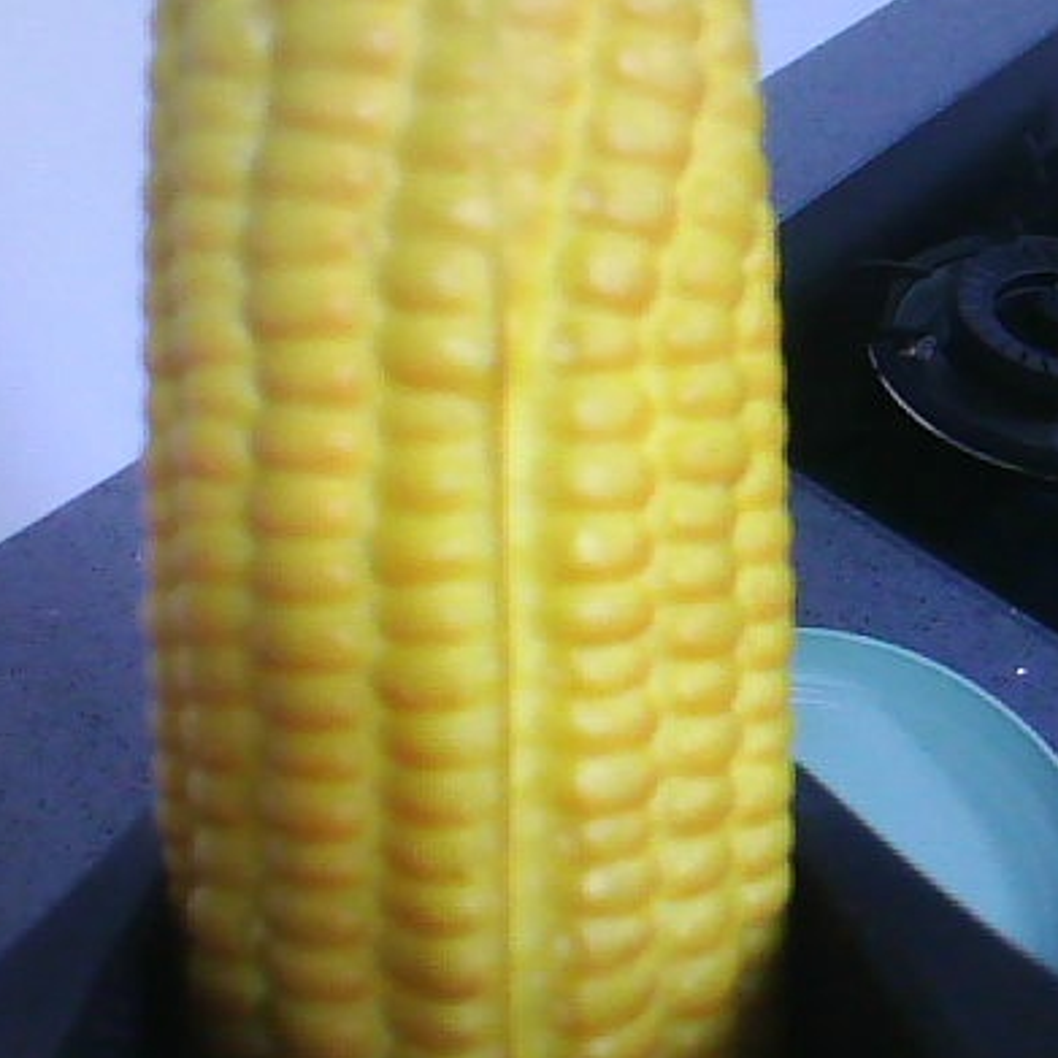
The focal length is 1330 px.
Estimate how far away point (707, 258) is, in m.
0.091
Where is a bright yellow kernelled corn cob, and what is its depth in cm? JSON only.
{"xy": [480, 612], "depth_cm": 8.5}
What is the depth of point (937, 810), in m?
0.455
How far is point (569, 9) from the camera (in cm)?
8.4
